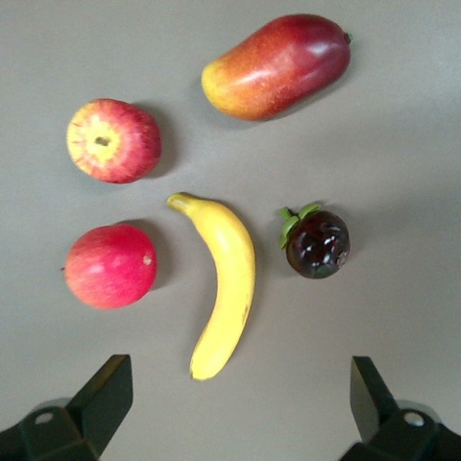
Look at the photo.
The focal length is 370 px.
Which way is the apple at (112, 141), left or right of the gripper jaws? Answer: Left
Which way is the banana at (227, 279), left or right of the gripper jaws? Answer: Left
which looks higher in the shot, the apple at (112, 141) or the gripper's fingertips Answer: The apple at (112, 141)
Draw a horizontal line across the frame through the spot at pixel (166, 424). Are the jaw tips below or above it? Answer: Above
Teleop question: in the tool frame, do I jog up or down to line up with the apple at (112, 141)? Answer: Up
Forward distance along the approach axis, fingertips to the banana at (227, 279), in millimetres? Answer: 179 millimetres
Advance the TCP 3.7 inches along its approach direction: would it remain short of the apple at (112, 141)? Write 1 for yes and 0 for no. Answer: 1
